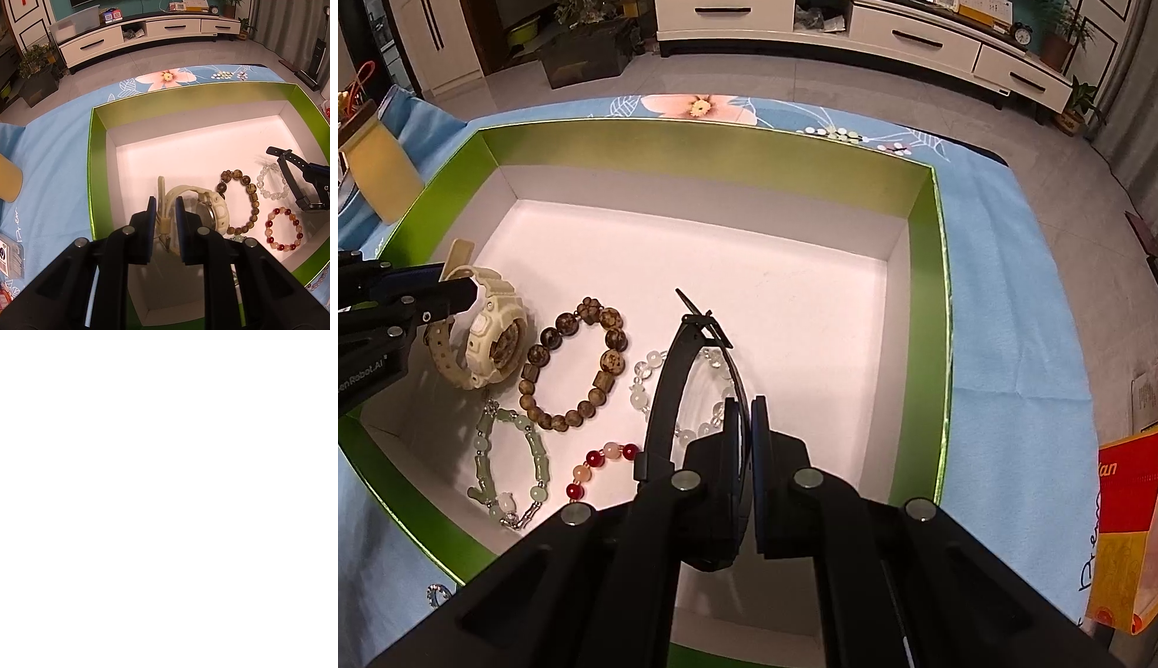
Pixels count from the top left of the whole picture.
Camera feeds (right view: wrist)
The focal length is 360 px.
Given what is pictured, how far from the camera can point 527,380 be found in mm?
162

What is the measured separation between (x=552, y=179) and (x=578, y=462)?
0.577 feet

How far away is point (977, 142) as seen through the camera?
105.5 cm

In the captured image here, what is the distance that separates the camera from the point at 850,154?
140 millimetres

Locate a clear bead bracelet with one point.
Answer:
(645,383)

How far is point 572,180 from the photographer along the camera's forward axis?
0.643 feet

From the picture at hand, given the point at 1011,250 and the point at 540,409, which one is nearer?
the point at 540,409

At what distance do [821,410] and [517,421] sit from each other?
15.3 centimetres

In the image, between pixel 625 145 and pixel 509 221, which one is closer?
pixel 625 145

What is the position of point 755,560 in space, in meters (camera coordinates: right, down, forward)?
(0.004, 0.097, 0.133)

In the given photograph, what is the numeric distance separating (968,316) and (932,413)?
12.5cm

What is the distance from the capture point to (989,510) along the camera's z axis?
138mm

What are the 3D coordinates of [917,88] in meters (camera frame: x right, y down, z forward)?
(0.753, -1.069, 1.203)

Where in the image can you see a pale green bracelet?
[510,462]

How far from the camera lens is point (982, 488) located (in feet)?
0.472

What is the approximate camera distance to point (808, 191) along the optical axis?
0.167 m

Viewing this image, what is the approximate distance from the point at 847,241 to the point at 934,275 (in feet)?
0.262

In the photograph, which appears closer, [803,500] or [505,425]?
[803,500]

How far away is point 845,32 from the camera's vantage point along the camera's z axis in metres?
1.112
